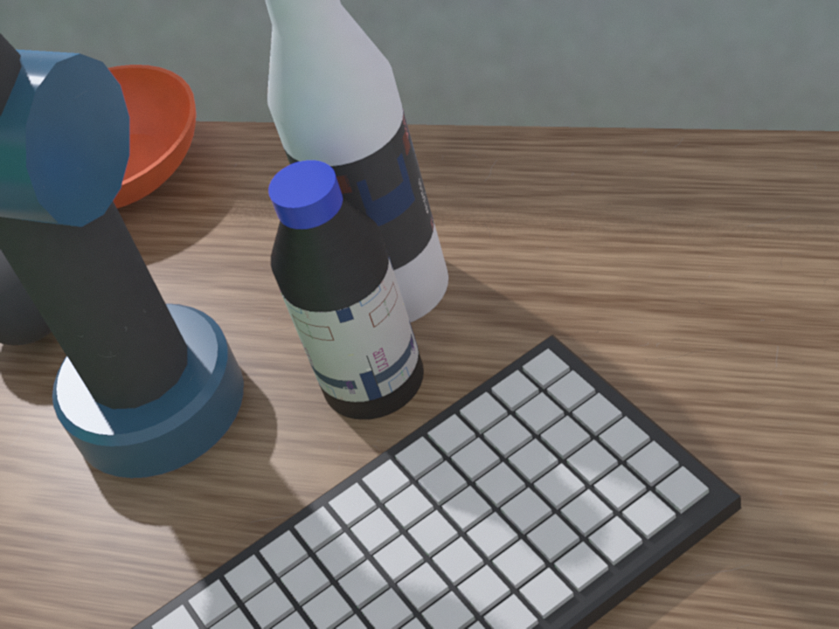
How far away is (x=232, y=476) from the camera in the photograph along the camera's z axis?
65.8cm

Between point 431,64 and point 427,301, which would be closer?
point 427,301

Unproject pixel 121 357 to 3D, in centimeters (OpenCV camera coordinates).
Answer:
(-14.0, 2.0, 62.9)

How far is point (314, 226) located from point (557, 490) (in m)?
0.16

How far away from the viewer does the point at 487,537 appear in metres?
0.58

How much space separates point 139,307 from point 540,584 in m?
0.22

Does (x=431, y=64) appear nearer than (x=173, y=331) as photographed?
No

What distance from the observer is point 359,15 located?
0.93 m

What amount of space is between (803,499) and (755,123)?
39.8 centimetres

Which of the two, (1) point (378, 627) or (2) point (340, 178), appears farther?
(2) point (340, 178)

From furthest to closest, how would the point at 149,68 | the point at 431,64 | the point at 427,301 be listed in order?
the point at 431,64 → the point at 149,68 → the point at 427,301

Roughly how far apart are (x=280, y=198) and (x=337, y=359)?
0.09m

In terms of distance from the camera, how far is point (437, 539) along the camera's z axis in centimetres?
59.0

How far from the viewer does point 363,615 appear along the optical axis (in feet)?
1.89

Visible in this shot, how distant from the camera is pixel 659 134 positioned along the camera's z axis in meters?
0.76

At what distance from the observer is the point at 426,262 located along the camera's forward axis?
68.5 cm

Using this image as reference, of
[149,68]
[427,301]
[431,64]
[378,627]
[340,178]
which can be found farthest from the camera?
[431,64]

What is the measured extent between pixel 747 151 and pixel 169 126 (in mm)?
356

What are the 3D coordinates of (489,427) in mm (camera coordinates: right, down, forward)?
(33, 53, 628)

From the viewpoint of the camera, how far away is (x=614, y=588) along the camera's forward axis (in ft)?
1.84

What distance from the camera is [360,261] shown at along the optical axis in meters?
0.60

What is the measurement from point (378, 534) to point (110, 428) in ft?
0.48

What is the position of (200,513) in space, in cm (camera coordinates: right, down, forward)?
(-10.6, 9.6, 64.7)
